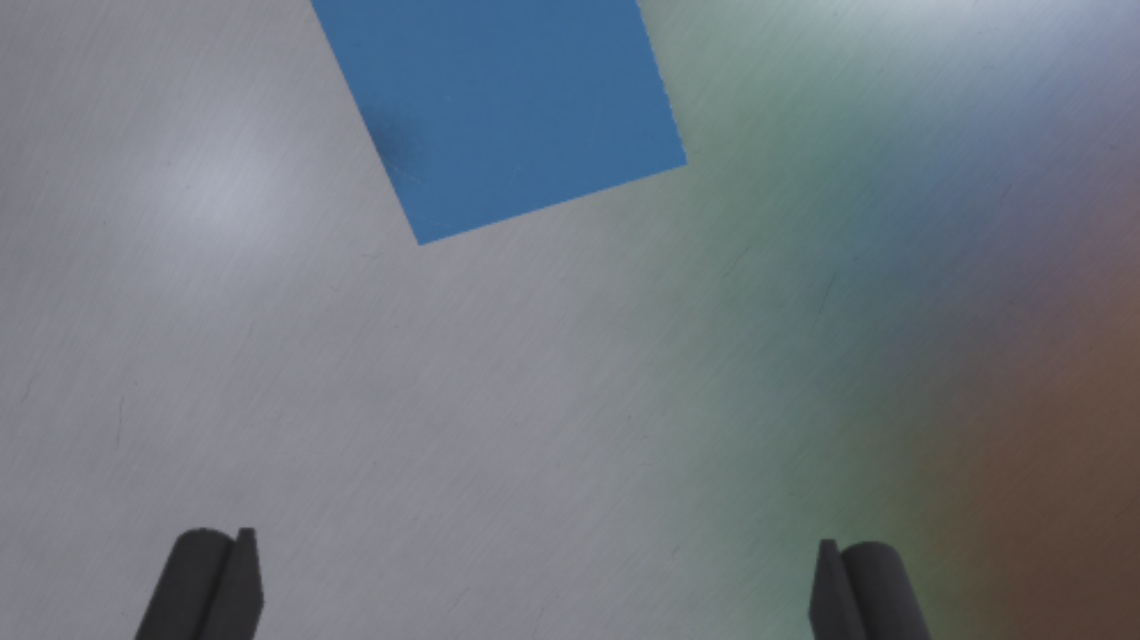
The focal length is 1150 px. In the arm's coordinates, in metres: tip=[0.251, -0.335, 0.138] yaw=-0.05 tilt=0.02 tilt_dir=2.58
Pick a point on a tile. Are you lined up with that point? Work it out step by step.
Tile: at (501, 63)
Where the gripper would land: (558, 100)
Error right in the image ≈ -0.015 m
Error up in the image ≈ 0.010 m
Image right, in the arm's axes = (cos(yaw), sin(yaw)) = (cos(-0.05), sin(-0.05)) = (0.999, -0.050)
Image up, in the arm's axes = (-sin(yaw), cos(yaw)) = (0.050, 0.999)
Move = error right × image right + error up × image up = -0.015 × (0.999, -0.050) + 0.010 × (0.050, 0.999) = (-0.014, 0.011) m
New position = tip + move = (0.251, -0.335) + (-0.014, 0.011) = (0.237, -0.324) m
Length of the move = √((-0.014)² + 0.011²) = 0.018 m
Lined up (within 0.02 m)? 0.018 < 0.02, so yes
